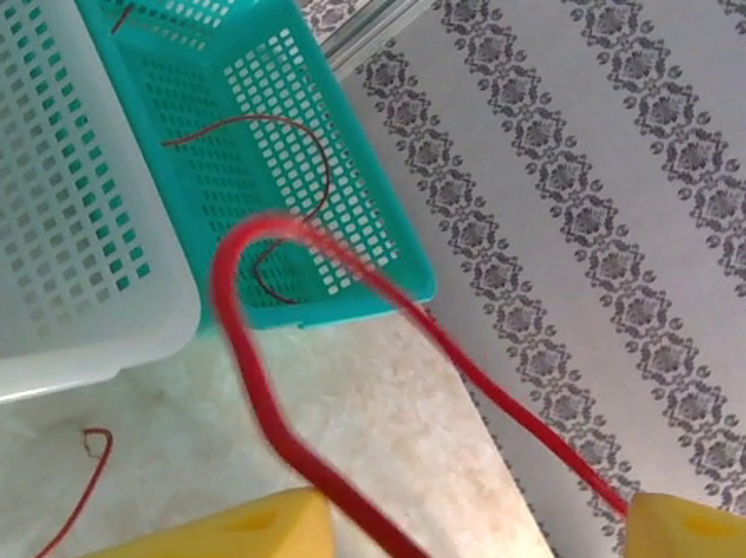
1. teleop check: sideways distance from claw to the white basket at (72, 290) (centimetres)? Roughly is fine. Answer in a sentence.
The arm's lateral step to align the jaws with the white basket at (72, 290) is 22cm left.
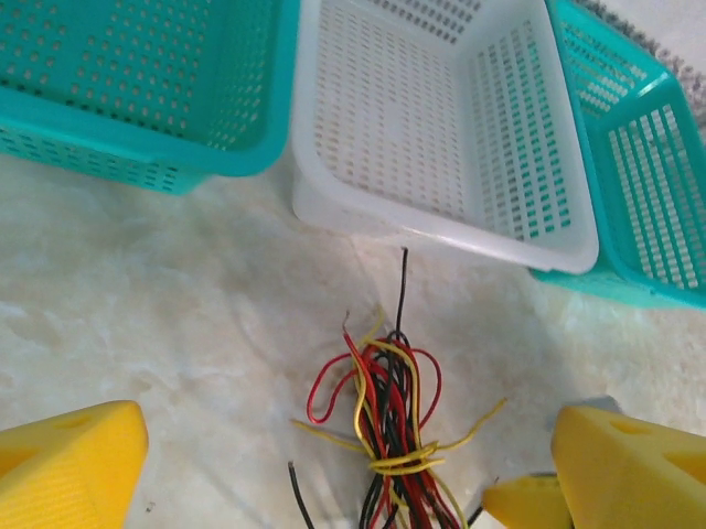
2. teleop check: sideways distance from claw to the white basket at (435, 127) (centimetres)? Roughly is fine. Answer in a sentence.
The arm's lateral step to align the jaws with the white basket at (435, 127) is 9cm right.
